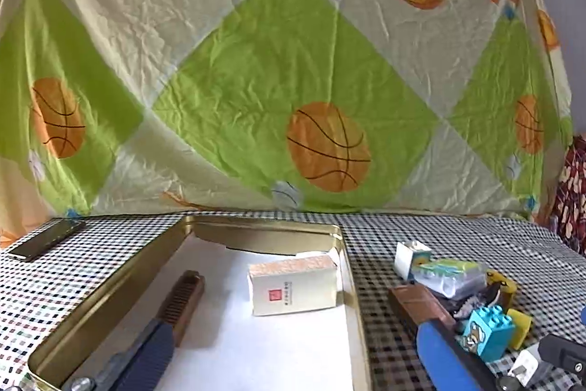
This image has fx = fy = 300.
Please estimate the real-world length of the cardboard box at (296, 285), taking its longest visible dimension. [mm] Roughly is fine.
It's 77 mm long.

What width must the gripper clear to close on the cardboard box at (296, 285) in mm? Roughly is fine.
The cardboard box at (296, 285): about 48 mm.

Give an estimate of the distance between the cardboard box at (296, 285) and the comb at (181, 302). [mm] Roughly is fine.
~102 mm

